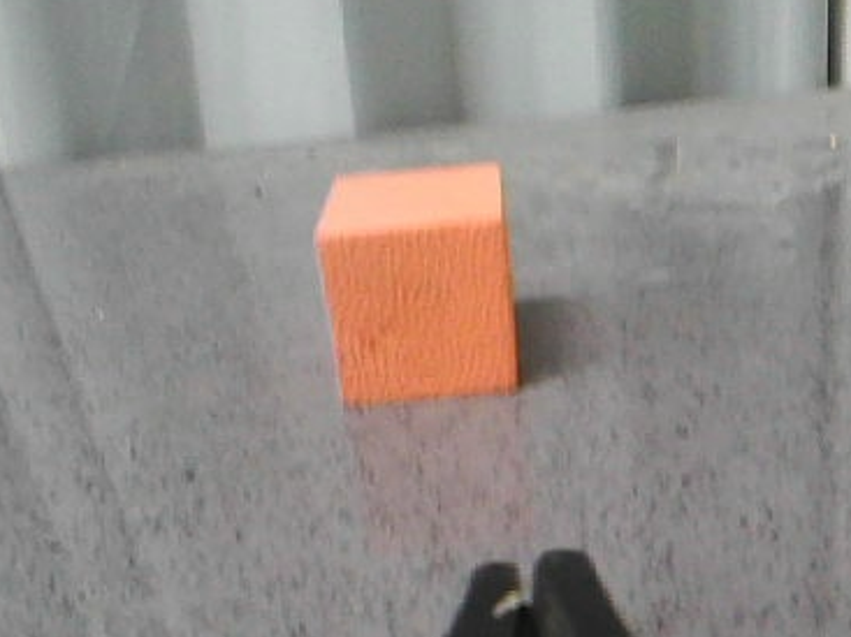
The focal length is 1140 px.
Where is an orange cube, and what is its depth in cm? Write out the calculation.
Pixel: (411, 242)
Endpoints: (325, 292), (510, 275)
Apparent size = sqrt((510 - 325)**2 + (292 - 275)**2) = 186 px
True size ~ 5.9 cm
Distance = focal length * true size / apparent size = 1140 * 5.9 / 186 = 36.2 cm
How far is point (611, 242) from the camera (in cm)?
50.8
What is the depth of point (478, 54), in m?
0.710
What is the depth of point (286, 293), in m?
0.479
